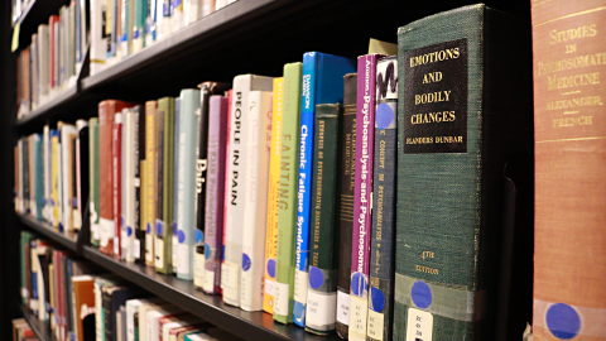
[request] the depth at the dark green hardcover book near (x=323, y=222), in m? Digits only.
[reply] 0.492
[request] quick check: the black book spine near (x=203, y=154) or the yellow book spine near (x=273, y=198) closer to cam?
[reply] yellow book spine
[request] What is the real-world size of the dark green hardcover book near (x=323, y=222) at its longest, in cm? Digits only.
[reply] 20.0
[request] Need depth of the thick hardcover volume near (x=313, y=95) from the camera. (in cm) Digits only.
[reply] 50.5
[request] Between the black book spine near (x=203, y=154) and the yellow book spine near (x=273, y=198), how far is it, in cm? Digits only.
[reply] 13.4
